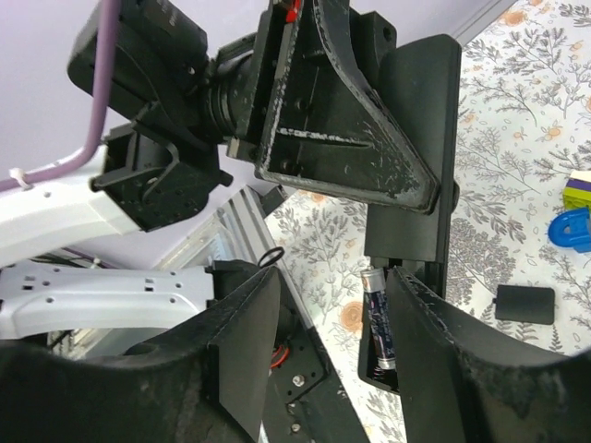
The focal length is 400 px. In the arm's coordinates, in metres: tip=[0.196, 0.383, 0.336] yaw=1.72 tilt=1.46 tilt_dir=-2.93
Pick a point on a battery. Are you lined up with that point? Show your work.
Battery: pixel (372, 276)
Where the gripper would land, going straight down: (365, 299)
Error right in the image: about 0.004 m
Error up in the image: about 0.008 m
Image right, in the arm's axes = (cos(yaw), sin(yaw)) = (cos(1.72), sin(1.72)) = (-0.149, 0.989)
Image up, in the arm's axes = (-sin(yaw), cos(yaw)) = (-0.989, -0.149)
Move = error right * image right + error up * image up = 0.004 * (-0.149, 0.989) + 0.008 * (-0.989, -0.149) = (-0.009, 0.003) m
Goal = tip + move = (0.196, 0.383) + (-0.009, 0.003) = (0.187, 0.386) m
Length of the move = sqrt((-0.009)^2 + 0.003^2) = 0.009 m
Lined up (within 0.02 m)? 0.009 < 0.02, so yes
